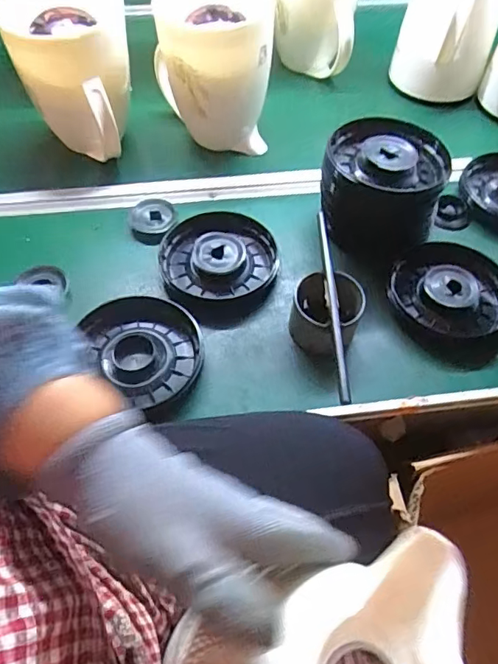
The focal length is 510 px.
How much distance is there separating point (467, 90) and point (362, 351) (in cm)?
52.1

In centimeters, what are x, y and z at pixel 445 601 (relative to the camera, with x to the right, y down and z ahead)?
(9.7, 13.3, 25.4)

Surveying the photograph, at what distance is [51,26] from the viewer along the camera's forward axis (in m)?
0.57

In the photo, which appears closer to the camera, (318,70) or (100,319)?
(100,319)

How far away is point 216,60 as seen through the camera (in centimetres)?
59.3

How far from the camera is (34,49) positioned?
54.5 cm

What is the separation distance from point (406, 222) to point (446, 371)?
17.8cm

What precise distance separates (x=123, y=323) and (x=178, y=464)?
0.33 meters

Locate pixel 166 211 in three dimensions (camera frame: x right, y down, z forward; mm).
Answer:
(-105, -155, 649)

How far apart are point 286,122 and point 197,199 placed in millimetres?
205

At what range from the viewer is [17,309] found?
0.833 feet

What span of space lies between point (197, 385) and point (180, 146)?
41.8 cm

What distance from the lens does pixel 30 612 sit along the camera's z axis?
21.6 cm

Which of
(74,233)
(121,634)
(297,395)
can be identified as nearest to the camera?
(121,634)

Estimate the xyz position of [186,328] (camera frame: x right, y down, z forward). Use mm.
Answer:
(-68, -5, 558)

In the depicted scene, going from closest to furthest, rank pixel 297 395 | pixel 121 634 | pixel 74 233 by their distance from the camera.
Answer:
pixel 121 634 < pixel 297 395 < pixel 74 233

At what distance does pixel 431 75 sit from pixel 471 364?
1.588 feet

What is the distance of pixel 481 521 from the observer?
0.82 meters

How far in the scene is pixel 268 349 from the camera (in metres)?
0.56

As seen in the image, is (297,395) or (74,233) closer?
(297,395)

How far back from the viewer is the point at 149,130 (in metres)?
0.76

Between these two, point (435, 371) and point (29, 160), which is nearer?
point (435, 371)

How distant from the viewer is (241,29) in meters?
0.56
